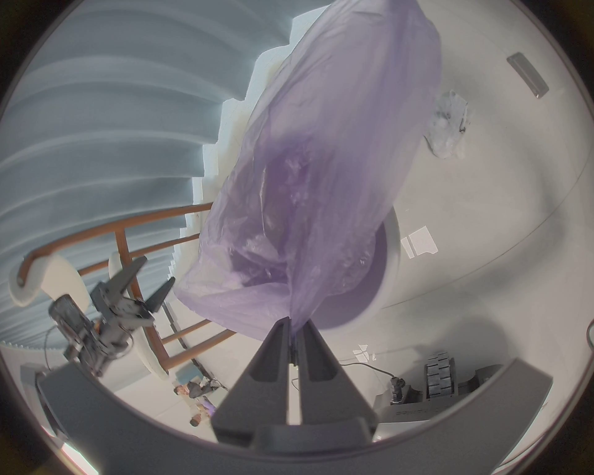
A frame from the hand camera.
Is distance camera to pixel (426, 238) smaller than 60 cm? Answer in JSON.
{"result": true}
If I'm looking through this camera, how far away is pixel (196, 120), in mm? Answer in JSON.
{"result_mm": 399}
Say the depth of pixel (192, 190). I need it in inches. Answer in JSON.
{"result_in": 27.3}
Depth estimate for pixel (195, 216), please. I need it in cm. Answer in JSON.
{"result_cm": 77.2}
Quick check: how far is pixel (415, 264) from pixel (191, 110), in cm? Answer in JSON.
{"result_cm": 75.7}
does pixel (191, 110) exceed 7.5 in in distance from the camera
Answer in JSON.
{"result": true}
